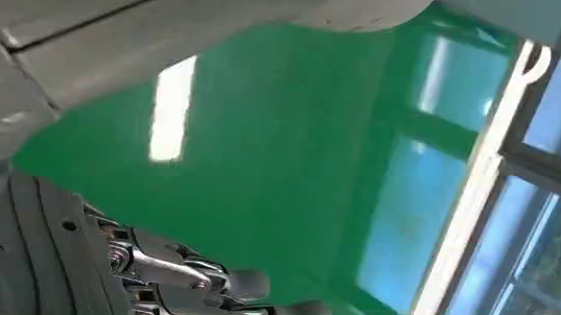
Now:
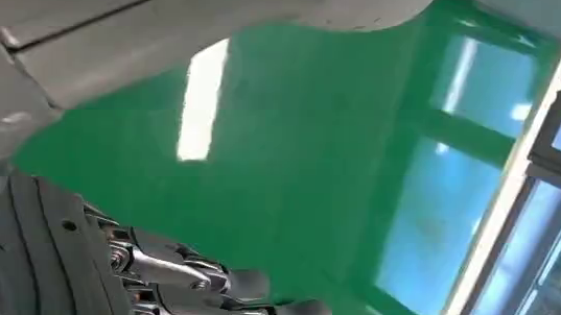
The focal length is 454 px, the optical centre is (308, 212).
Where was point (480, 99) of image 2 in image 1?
[442, 95]
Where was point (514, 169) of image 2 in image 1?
[481, 165]
